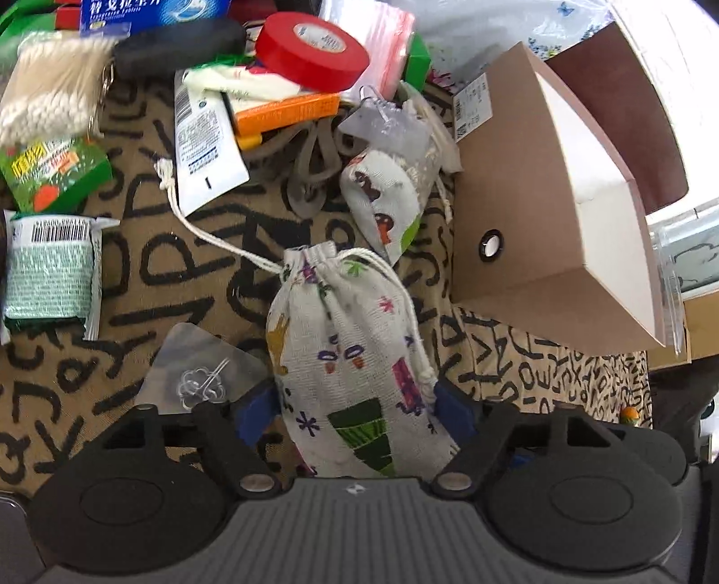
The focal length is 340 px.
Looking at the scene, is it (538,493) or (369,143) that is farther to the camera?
(369,143)

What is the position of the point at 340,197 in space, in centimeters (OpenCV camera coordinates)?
(-0.9, -7.2, 21.9)

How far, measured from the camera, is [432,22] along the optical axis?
248mm

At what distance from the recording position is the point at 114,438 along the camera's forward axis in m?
0.07

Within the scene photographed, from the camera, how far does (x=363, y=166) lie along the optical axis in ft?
0.56

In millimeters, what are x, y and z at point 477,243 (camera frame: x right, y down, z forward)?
(96, -47, 244)

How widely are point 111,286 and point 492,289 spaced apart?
237mm

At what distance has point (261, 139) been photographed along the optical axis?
0.18 meters

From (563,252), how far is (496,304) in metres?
0.08

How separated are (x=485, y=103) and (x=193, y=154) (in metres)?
0.27

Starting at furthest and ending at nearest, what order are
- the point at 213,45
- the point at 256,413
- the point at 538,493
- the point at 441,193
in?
the point at 441,193 > the point at 213,45 > the point at 256,413 > the point at 538,493

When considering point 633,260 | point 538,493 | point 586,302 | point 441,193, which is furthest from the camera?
point 633,260

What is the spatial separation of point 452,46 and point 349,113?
8.22 inches

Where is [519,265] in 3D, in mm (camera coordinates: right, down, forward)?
(110, -26, 202)

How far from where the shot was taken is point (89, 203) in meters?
0.14

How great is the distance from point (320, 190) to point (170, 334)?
127 mm

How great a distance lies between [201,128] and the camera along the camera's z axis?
0.16 metres

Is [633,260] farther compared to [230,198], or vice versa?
[633,260]

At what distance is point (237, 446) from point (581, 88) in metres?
0.49

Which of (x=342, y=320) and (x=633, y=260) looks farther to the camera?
(x=633, y=260)

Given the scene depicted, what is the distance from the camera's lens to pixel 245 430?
0.10 m

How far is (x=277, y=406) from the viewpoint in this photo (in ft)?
0.42

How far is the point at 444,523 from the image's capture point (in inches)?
1.90
